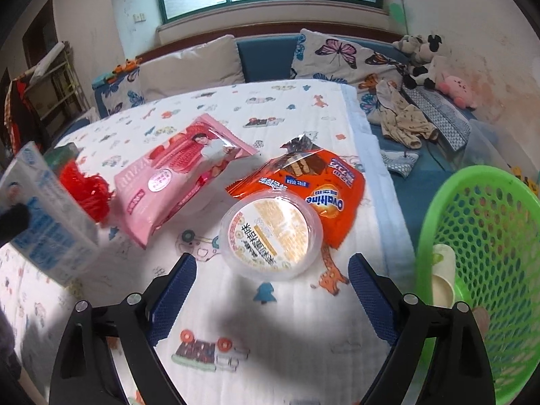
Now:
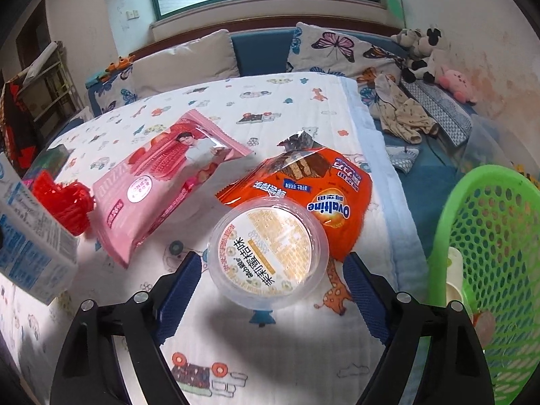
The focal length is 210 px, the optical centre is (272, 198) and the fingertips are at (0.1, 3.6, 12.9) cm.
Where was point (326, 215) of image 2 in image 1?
[322, 206]
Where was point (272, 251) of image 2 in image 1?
[274, 235]
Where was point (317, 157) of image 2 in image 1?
[316, 157]
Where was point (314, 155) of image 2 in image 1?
[313, 155]
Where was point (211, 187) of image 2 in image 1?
[221, 183]
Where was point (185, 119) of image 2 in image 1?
[199, 122]
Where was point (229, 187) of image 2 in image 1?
[237, 182]
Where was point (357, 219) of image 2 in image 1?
[350, 211]
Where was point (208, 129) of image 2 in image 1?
[220, 131]
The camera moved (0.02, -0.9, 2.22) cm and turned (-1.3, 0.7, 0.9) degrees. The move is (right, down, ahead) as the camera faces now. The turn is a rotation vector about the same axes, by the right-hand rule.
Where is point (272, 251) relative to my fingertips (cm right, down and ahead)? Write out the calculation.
Match in image 1: (274, 235)
Lens distortion: small
Without the rotation = (274, 235) rotated by (1.3, -0.7, -0.9) degrees = (272, 230)
Shift in y = 230 - 251 = -21 px
Pixels from centre = 230 - 198 = 32 px
Depth = (focal length * move down - pixels from centre * move ahead) / shift = (210 * (-0.9) - 32 * 2.22) / (-21) = (-189 - 71.04) / (-21) = -260.04 / (-21) = 12.4 cm
Right of the camera = (x - centre x) * depth / focal length = (272 - 272) * 12.4 / 210 = 0.0 cm
Down from the camera = (y - centre y) * depth / focal length = (251 - 198) * 12.4 / 210 = 3.1 cm
From the fingertips = (right, down, depth) - fingertips = (0.0, 3.1, 12.4) - (0.1, 3.6, 12.9) = (-0.1, -0.5, -0.5) cm
Between the fingers? yes
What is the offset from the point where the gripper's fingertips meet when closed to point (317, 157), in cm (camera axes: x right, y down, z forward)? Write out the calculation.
Match in image 1: (316, 157)
Lens distortion: small
Without the rotation = (316, 157) rotated by (1.3, -0.7, -0.9) degrees = (313, 151)
Shift in y = 151 - 157 = -6 px, too small to triangulate
Depth ~ 16.6 cm
Right of the camera ~ 3.7 cm
Down from the camera ~ -3.4 cm
From the fingertips = (right, down, depth) - fingertips = (3.7, -3.4, 16.6) - (0.1, 3.6, 12.9) = (3.6, -7.0, 3.7) cm
Between the fingers? no
